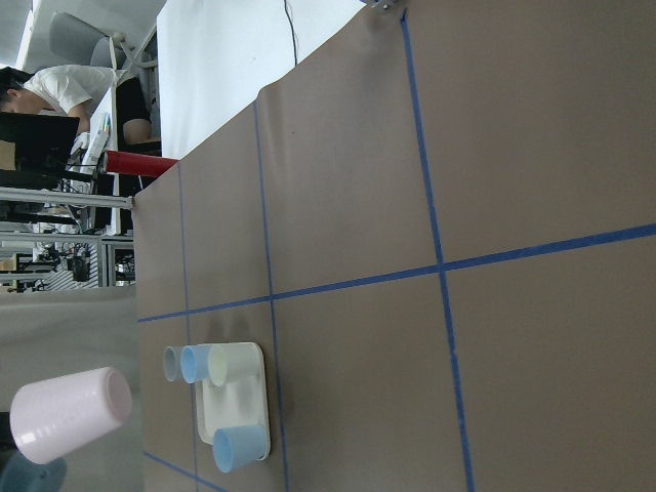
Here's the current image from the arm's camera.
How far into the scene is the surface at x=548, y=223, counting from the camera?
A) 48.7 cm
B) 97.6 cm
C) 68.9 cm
A) 48.7 cm

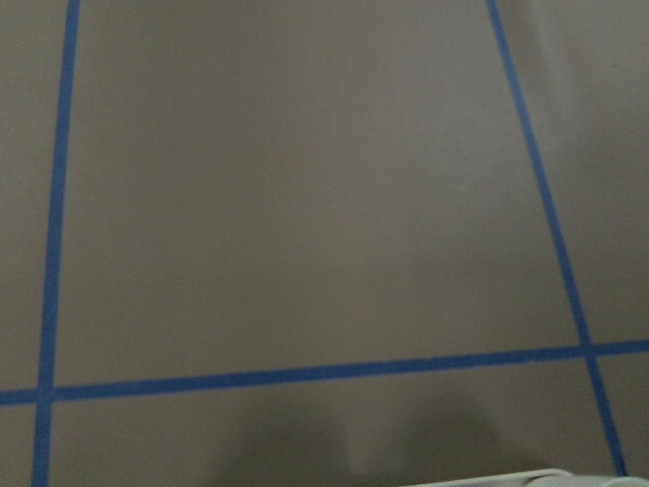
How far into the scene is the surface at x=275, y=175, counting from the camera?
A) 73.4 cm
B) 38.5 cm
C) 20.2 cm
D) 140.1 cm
B) 38.5 cm

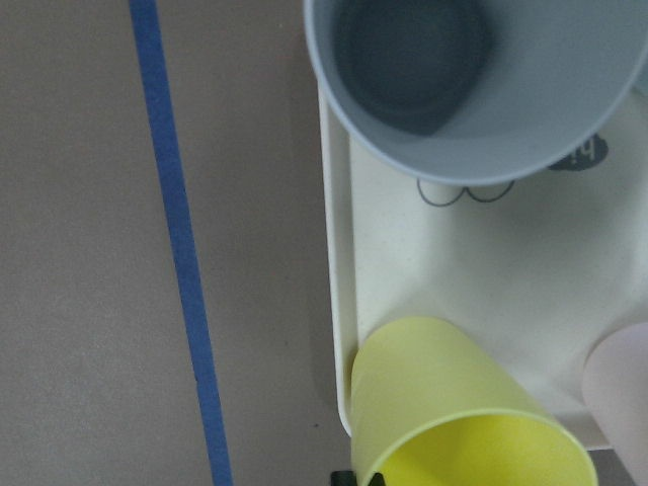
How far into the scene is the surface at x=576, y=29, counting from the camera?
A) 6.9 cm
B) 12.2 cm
B) 12.2 cm

